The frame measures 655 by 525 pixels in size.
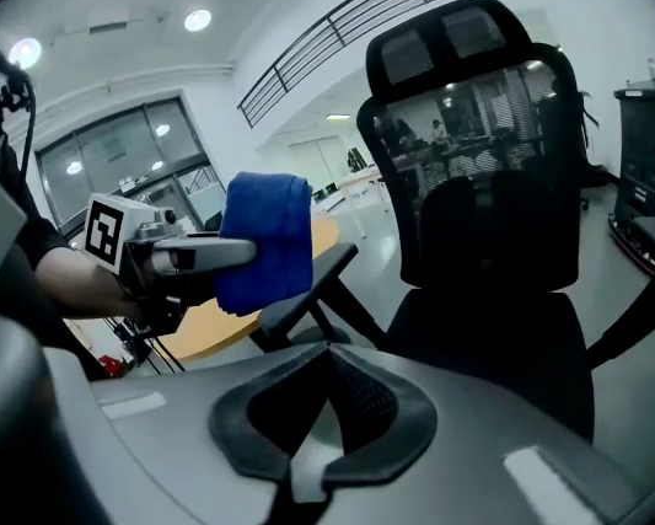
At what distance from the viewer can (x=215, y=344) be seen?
1.291 feet

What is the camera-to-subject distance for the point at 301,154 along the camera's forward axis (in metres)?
5.219

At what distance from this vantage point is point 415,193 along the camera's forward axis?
41.9cm

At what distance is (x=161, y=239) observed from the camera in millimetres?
155

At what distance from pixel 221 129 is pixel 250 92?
113.3cm

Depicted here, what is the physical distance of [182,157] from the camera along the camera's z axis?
314.1 centimetres

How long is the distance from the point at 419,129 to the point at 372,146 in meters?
0.130

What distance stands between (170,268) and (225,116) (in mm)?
5422

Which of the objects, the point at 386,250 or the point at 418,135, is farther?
the point at 386,250

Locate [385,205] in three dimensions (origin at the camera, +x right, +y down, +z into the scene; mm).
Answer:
(991, -965, 3001)

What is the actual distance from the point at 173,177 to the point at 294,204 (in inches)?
184.33

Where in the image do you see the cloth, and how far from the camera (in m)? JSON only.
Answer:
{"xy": [267, 240], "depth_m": 0.175}

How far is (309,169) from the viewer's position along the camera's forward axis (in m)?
5.469

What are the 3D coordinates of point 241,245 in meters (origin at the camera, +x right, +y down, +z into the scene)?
(-0.082, -0.016, 0.167)

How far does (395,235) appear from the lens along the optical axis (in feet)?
7.147

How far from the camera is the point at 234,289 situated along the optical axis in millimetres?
181

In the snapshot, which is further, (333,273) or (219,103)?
(219,103)

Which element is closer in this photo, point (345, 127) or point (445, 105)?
point (445, 105)
